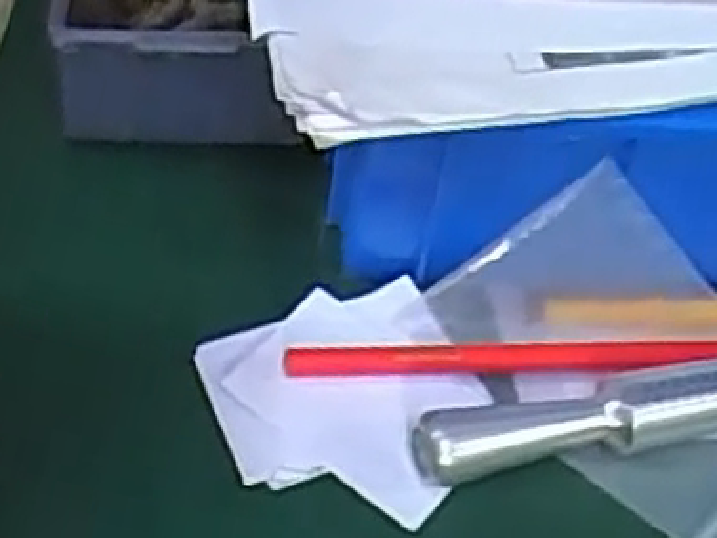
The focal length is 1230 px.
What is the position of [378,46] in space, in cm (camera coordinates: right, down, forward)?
(0.5, -6.5, 37.3)

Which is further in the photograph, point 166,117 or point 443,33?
point 166,117

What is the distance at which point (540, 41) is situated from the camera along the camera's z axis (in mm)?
378

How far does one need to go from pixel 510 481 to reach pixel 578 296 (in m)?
0.070

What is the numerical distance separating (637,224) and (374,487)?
11.6cm

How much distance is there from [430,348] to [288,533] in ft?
0.252

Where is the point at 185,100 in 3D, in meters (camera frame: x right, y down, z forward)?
(-0.063, -0.061, 0.444)

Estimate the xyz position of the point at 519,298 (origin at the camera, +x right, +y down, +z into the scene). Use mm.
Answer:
(51, 10, 415)

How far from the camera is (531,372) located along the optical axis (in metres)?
0.400

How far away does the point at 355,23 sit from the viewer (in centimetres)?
37.8

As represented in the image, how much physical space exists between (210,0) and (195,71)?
31 mm

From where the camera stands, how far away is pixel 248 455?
371 mm

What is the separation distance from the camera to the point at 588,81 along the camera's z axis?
0.367m

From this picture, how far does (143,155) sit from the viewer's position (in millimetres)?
468

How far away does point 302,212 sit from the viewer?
17.71 inches

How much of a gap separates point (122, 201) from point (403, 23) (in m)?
0.143

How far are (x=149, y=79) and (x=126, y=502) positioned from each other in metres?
0.152

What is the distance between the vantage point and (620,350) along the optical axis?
1.338ft

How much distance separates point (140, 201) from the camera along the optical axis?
0.467 metres
